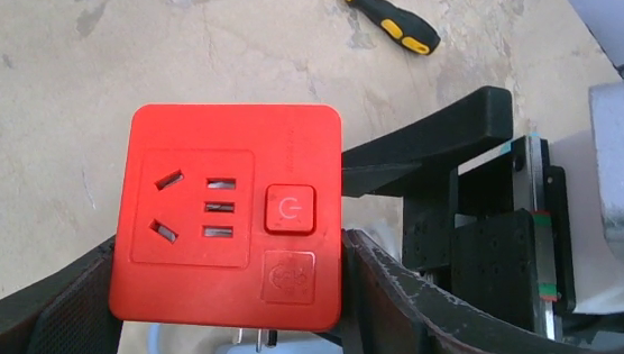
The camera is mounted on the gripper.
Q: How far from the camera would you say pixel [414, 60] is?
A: 49.0 cm
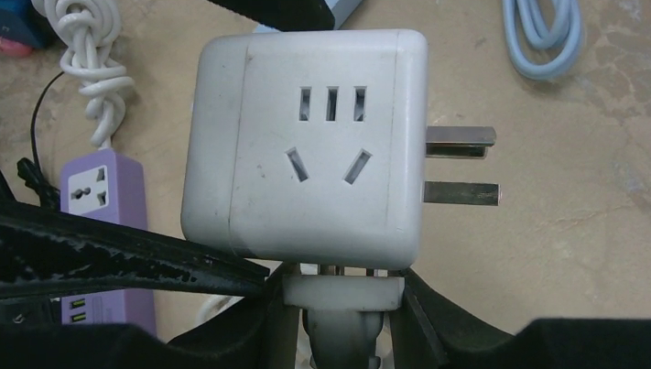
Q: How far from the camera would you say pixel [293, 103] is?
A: 8.9 cm
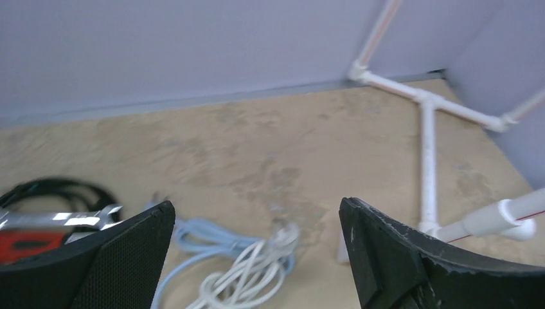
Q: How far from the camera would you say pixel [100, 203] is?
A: 40.3 cm
